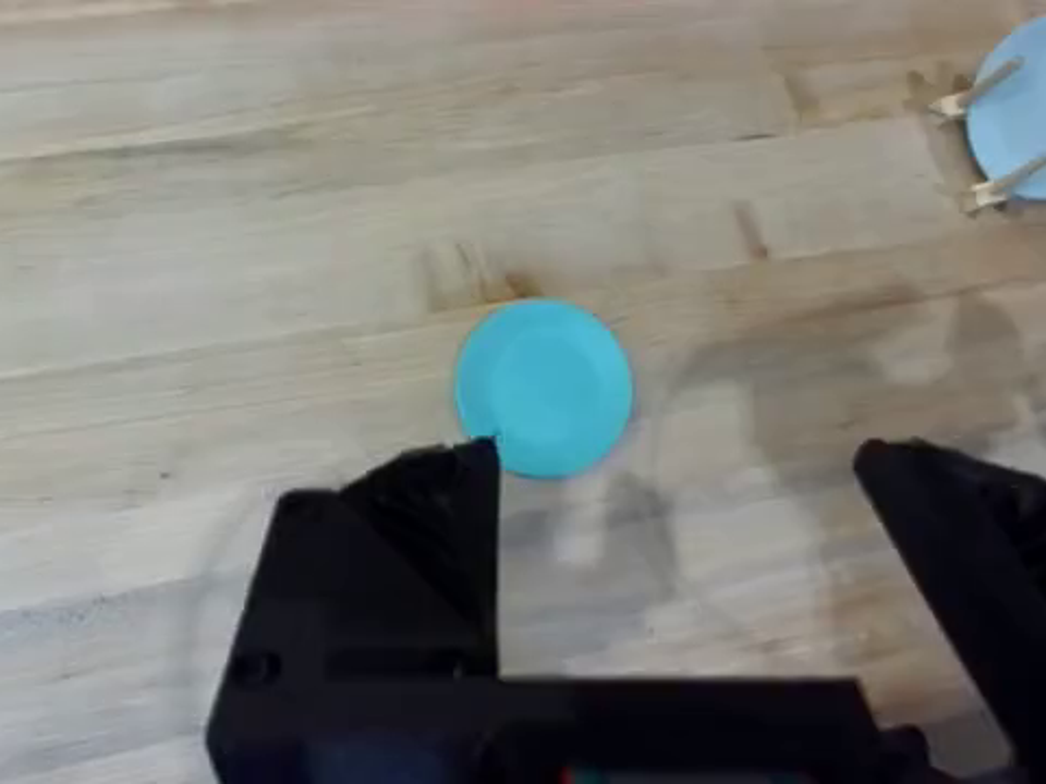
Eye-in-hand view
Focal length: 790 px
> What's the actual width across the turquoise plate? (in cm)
11.6 cm.
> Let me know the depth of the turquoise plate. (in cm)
51.2 cm.
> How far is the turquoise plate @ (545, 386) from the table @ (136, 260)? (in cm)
27.0 cm.
